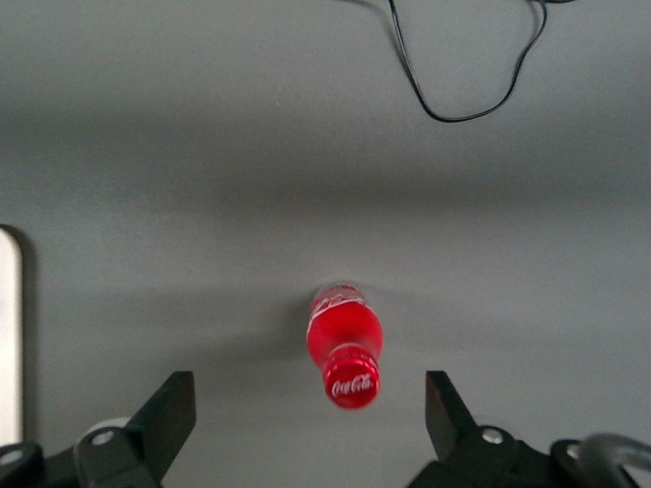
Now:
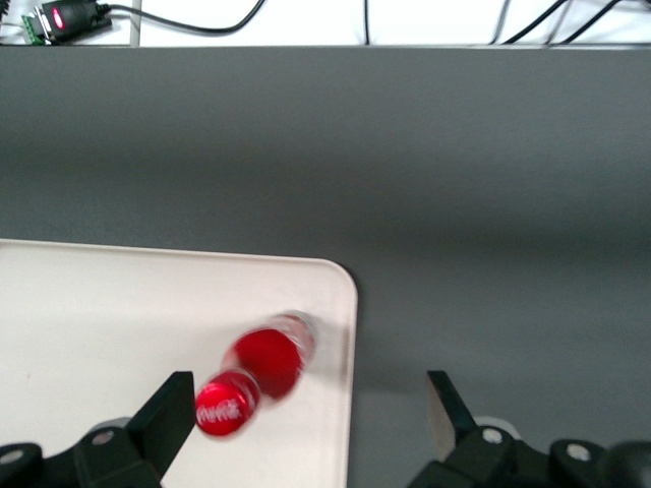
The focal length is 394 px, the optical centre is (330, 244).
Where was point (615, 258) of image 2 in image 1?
[287, 212]
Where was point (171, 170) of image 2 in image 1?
out of view
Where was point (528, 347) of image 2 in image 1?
[199, 306]
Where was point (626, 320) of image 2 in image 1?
[297, 274]
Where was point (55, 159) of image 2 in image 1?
out of view
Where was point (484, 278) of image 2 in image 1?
[152, 238]
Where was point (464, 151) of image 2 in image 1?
[127, 105]
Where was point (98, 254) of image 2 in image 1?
out of view
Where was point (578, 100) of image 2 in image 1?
[248, 44]
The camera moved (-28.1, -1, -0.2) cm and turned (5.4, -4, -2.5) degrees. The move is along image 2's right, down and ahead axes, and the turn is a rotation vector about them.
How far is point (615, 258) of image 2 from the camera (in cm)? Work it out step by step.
In image 1: (287, 212)
Lens distortion: small
Without the rotation = (287, 212) rotated by (-5.4, 4, 2.5) degrees = (315, 248)
Disparity in x = 315 - 615 = -300 px
Pixels from centre = 315 - 330 = -15 px
Depth = (focal length × move right - pixels from centre × move ahead) / disparity = (394 × (-28.1) - (-15) × (-0.2)) / (-300) = (-11071.4 - 3) / (-300) = -11074.4 / (-300) = 36.9 cm
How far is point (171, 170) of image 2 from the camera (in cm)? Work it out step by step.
In image 1: out of view, so can't triangulate
Depth by eye ≈ 38.4 cm
